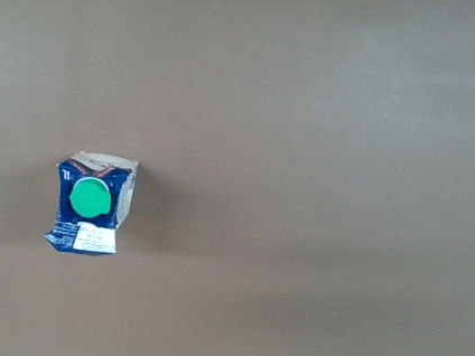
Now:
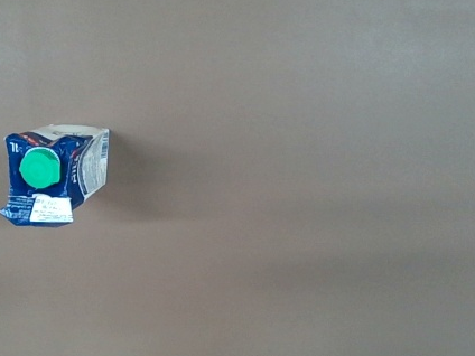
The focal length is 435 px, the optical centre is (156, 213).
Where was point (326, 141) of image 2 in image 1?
[342, 195]
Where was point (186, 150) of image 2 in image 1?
[210, 190]
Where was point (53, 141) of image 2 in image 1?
[98, 172]
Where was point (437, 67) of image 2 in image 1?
[449, 139]
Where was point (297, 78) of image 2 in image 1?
[321, 134]
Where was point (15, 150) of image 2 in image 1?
[66, 178]
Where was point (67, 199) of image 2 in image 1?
[112, 231]
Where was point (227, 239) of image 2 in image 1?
[240, 279]
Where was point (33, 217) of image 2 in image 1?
[76, 245]
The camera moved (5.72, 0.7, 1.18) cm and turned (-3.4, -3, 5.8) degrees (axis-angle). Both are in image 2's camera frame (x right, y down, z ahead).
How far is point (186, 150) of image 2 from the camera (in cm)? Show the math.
Same point in image 1: (210, 190)
Lens distortion: small
With the camera's turn undone = (210, 190) rotated by (3.4, 3, -5.8) degrees = (230, 157)
Parallax in x = 230 - 186 = 44 px
Pixels from centre = 230 - 156 = 74 px
Depth = (focal length · move right - pixels from centre · move ahead) / parallax = (435 · 5.72 - 74 · 1.18) / 44 = (2488.2 - 87.32) / 44 = 2400.88 / 44 = 54.6 cm
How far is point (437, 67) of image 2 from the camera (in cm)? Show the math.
Same point in image 1: (449, 139)
Lens distortion: small
With the camera's turn undone = (449, 139) rotated by (3.4, 3, -5.8) degrees = (477, 77)
Parallax in x = 477 - 437 = 40 px
Pixels from centre = 477 - 156 = 321 px
Depth = (focal length · move right - pixels from centre · move ahead) / parallax = (435 · 5.72 - 321 · 1.18) / 40 = (2488.2 - 378.78) / 40 = 2109.42 / 40 = 52.7 cm
